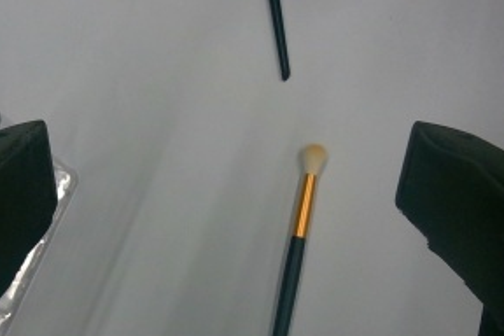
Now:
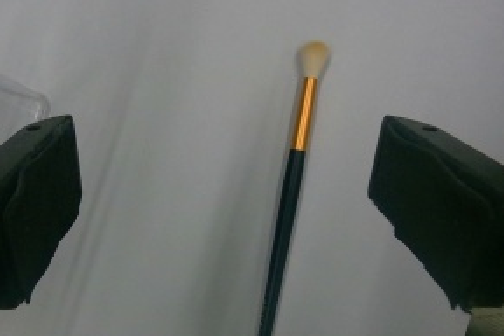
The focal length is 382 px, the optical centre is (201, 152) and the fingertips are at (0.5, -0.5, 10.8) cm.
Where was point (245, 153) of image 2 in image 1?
[251, 237]
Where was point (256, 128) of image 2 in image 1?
[261, 216]
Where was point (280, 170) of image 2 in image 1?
[282, 255]
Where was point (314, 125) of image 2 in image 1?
[313, 215]
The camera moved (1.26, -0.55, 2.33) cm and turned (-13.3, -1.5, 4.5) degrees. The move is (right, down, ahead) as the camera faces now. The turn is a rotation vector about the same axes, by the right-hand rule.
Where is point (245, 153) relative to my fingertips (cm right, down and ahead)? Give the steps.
In image 1: (251, 237)
Lens distortion: small
Without the rotation = (251, 237) rotated by (13.3, 1.5, -4.5) degrees = (263, 143)
Shift in x = 263 − 245 = 18 px
Pixels from centre = 263 − 201 = 62 px
Depth = (focal length × move right − pixels from centre × move ahead) ÷ shift = (382 × 1.26 − 62 × 2.33) ÷ 18 = (481.32 − 144.46) ÷ 18 = 336.86 ÷ 18 = 18.7 cm
Right of the camera = (x − centre x) × depth ÷ focal length = (245 − 201) × 18.7 ÷ 382 = 2.2 cm
Down from the camera = (y − centre y) × depth ÷ focal length = (153 − 152) × 18.7 ÷ 382 = 0.0 cm
From the fingertips = (right, down, depth) − fingertips = (2.2, 0.0, 18.7) − (0.5, -0.5, 10.8) = (1.7, 0.5, 7.9) cm
Is that point where the fingertips would close? no
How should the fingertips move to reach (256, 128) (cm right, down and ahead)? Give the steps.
In image 1: (261, 216)
Lens distortion: small
Without the rotation = (261, 216) rotated by (13.3, 1.5, -4.5) degrees = (272, 122)
Shift in x = 272 − 256 = 16 px
Pixels from centre = 272 − 201 = 71 px
Depth = (focal length × move right − pixels from centre × move ahead) ÷ shift = (382 × 1.26 − 71 × 2.33) ÷ 16 = (481.32 − 165.43) ÷ 16 = 315.89 ÷ 16 = 19.7 cm
Right of the camera = (x − centre x) × depth ÷ focal length = (256 − 201) × 19.7 ÷ 382 = 2.8 cm
Down from the camera = (y − centre y) × depth ÷ focal length = (128 − 152) × 19.7 ÷ 382 = -1.2 cm
From the fingertips = (right, down, depth) − fingertips = (2.8, -1.2, 19.7) − (0.5, -0.5, 10.8) = (2.3, -0.7, 8.9) cm
Is that point where the fingertips would close? no
